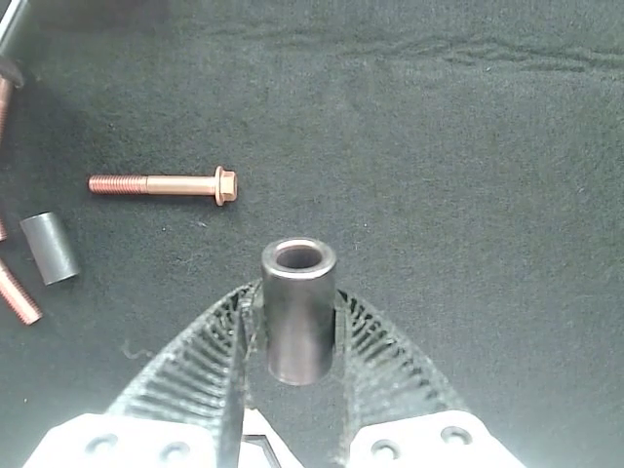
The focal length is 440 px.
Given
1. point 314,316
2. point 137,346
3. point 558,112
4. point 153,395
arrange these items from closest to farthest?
point 153,395
point 314,316
point 137,346
point 558,112

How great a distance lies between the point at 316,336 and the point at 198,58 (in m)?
0.196

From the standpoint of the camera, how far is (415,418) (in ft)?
0.269

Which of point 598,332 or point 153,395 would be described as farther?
point 598,332

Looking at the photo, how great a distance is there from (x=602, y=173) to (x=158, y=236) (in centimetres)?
28.5

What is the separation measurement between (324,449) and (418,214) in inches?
5.98

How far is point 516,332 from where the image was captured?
283 millimetres

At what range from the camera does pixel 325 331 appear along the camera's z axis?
12.0 centimetres

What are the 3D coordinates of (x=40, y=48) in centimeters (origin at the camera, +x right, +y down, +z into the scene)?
(-14.5, -9.8, 24.1)

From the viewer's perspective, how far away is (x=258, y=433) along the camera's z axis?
10.13 inches

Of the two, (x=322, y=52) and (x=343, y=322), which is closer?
(x=343, y=322)

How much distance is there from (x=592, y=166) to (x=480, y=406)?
0.172 m

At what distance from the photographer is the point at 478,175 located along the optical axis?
28.1 centimetres

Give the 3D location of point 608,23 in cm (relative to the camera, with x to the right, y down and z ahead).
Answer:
(20.2, -13.7, 29.5)

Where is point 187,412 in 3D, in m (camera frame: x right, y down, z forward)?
(-0.023, 0.035, 0.084)

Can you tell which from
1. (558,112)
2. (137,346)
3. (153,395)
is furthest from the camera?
(558,112)

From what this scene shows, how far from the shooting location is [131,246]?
248 millimetres

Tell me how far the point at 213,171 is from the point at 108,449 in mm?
196

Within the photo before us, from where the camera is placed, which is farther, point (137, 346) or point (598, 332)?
point (598, 332)

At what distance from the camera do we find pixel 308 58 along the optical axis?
0.264 metres

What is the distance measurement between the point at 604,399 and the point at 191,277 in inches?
10.98

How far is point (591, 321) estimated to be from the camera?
29.1 cm

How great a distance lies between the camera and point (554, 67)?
289 millimetres
